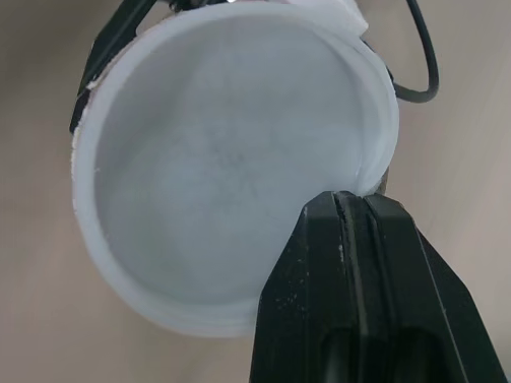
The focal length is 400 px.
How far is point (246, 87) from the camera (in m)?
0.099
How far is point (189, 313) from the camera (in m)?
0.082
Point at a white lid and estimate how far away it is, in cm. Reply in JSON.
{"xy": [244, 110], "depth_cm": 10.2}
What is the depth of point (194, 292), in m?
0.087
